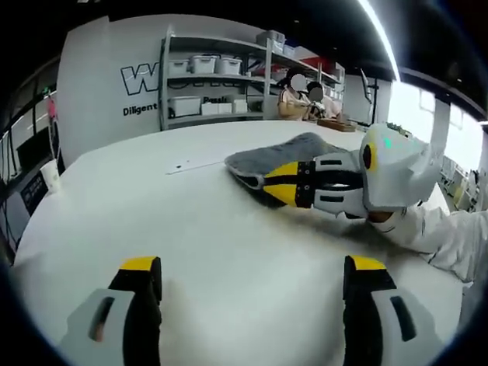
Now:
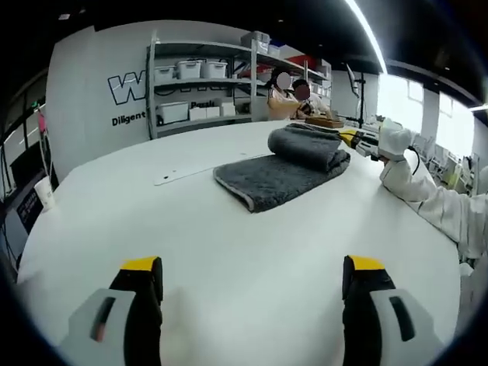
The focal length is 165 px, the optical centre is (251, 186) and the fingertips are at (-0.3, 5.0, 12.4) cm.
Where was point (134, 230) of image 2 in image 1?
[140, 219]
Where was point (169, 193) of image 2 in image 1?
[181, 183]
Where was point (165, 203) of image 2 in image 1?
[175, 193]
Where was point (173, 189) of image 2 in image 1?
[185, 180]
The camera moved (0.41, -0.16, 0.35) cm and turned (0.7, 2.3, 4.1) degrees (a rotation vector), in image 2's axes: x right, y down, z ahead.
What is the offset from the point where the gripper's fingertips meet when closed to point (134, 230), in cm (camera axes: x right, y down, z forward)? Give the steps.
Match in image 1: (140, 219)
Lens distortion: too large to triangulate
Depth ~ 18.8 cm
Right of the camera ~ -17.0 cm
Down from the camera ~ 6.4 cm
From the fingertips = (right, down, depth) - fingertips = (-17.0, 6.4, 18.8) - (-0.3, 5.0, 12.4) = (-16.7, 1.4, 6.4) cm
Between the fingers? no
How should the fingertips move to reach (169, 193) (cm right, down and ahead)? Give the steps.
Match in image 1: (181, 183)
Lens distortion: small
Corrected for the turn = (181, 183) rotated by (-0.7, -2.3, -4.1) degrees = (173, 190)
Shift in x = 173 - 169 = 4 px, too small to triangulate
Depth ~ 27.9 cm
Right of the camera ~ -15.1 cm
Down from the camera ~ 1.4 cm
From the fingertips = (right, down, depth) - fingertips = (-15.1, 1.4, 27.9) - (-0.3, 5.0, 12.4) = (-14.8, -3.6, 15.5) cm
Between the fingers? no
